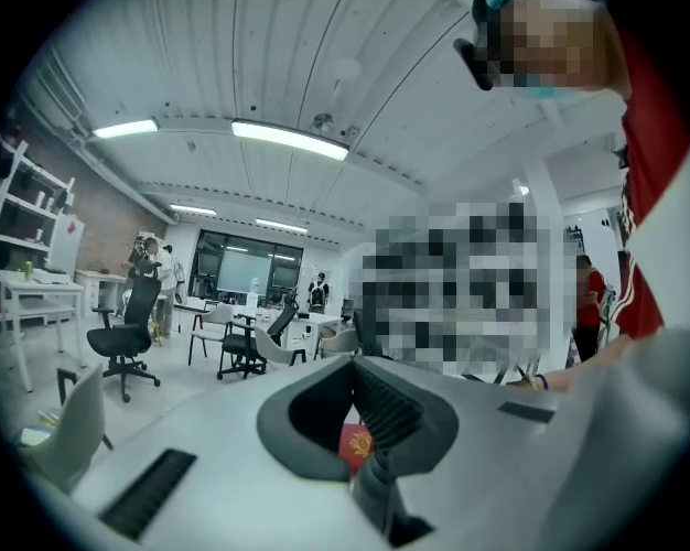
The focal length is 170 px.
- point x=324, y=207 camera range: 3.35m
- point x=196, y=219 camera range: 4.11m
- point x=358, y=129 camera range: 1.48m
- point x=234, y=201 camera range: 2.98m
- point x=305, y=169 camera range: 2.24m
- point x=248, y=287 camera range: 4.70m
- range to point x=275, y=183: 2.61m
- point x=358, y=129 distance from point x=324, y=207: 1.97m
